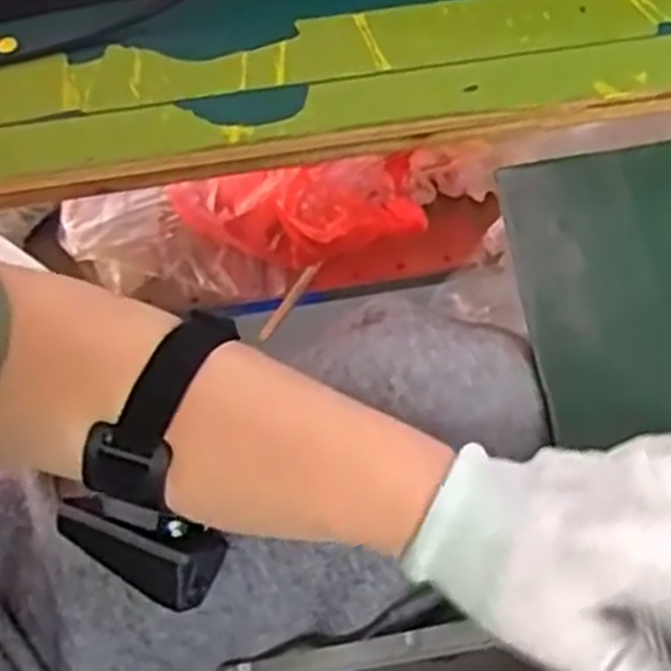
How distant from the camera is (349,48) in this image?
47.8 centimetres

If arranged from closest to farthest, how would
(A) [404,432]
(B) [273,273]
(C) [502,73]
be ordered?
(A) [404,432] < (C) [502,73] < (B) [273,273]

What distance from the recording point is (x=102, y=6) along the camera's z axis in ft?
1.67

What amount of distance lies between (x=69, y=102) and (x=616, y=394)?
0.33 meters

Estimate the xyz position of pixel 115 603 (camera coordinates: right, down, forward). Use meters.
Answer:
(-0.096, 0.120, 0.427)

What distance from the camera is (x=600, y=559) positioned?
0.998 feet

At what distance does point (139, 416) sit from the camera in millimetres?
365

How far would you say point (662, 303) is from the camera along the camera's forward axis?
0.42m

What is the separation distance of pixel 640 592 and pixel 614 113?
260mm

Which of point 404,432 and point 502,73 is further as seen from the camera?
point 502,73

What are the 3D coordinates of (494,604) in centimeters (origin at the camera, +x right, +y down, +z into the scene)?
(5.8, 9.5, 31.4)

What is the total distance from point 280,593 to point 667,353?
214mm

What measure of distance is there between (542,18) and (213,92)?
187 mm

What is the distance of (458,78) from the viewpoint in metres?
0.46

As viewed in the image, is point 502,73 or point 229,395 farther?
point 502,73

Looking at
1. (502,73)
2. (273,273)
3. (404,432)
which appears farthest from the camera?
(273,273)

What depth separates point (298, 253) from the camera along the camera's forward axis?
786 mm

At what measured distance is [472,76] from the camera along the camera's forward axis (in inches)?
18.03

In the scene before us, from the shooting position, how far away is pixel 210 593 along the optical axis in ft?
1.37

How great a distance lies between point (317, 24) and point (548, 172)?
160mm

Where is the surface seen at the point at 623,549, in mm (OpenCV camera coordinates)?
(103, 76, 303)

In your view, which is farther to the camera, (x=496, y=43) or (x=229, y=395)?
(x=496, y=43)
